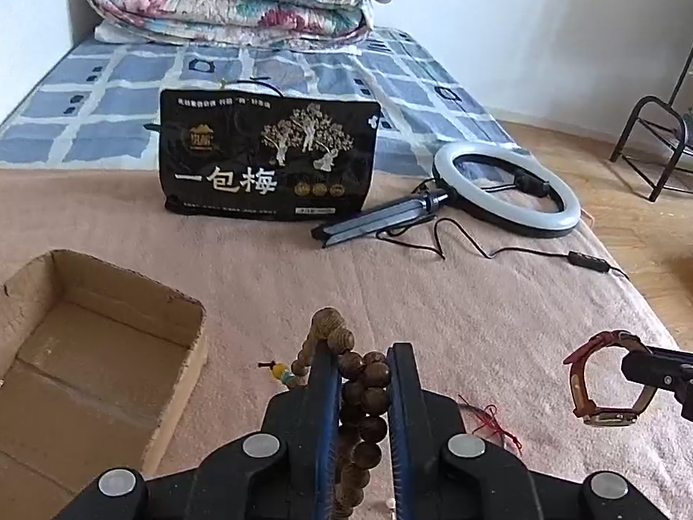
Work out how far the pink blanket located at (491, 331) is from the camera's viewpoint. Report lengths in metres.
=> about 0.476 m
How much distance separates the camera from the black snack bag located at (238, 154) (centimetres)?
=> about 48.7 cm
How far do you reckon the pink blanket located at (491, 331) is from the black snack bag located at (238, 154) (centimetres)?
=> about 33.1 cm
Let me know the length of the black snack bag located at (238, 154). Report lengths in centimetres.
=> about 23.7 cm
